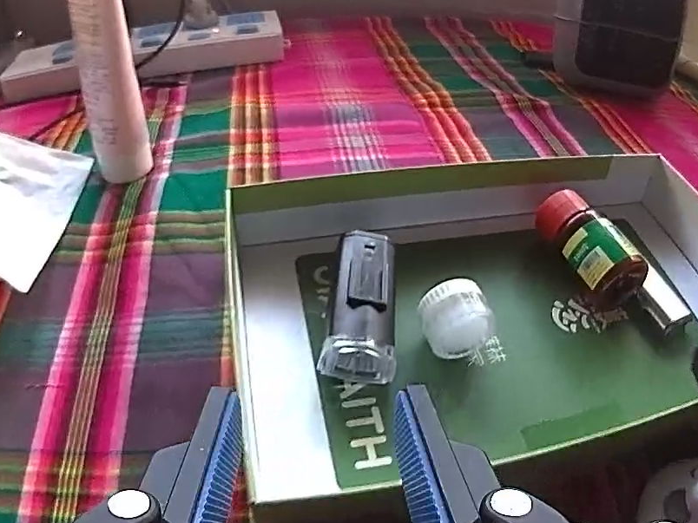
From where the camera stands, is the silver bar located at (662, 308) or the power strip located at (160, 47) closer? the silver bar
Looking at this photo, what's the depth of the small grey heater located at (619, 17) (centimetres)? approximately 34.7 centimetres
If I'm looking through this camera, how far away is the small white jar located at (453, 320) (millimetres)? approximately 189 millimetres
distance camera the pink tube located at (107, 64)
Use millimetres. approximately 252 millimetres
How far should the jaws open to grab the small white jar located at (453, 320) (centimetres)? approximately 2.7 centimetres
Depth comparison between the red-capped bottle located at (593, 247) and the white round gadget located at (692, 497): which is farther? the red-capped bottle
